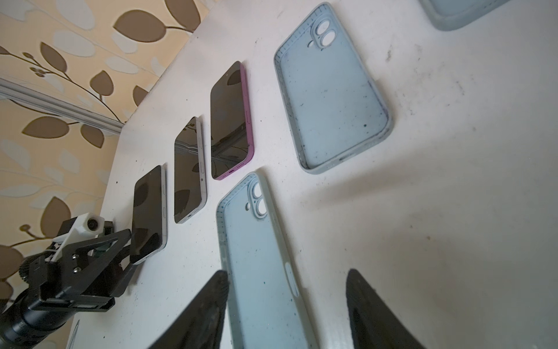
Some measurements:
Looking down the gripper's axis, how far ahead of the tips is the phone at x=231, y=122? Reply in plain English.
18.1 centimeters.
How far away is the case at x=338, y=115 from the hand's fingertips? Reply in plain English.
About 12.0 centimeters.
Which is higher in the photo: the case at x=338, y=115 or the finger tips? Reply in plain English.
In the photo, the case at x=338, y=115 appears higher than the finger tips.
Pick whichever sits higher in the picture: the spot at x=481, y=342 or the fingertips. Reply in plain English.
The fingertips are higher in the picture.
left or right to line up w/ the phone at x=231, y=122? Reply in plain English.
For the phone at x=231, y=122, it's left.
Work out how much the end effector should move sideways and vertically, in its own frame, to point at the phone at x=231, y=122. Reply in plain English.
It's 6.5 centimeters to the left and 2.7 centimeters up.
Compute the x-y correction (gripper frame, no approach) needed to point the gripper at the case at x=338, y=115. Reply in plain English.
Aligning the claw with the case at x=338, y=115 in the gripper's own frame takes 4.4 centimeters to the right and 5.3 centimeters up.
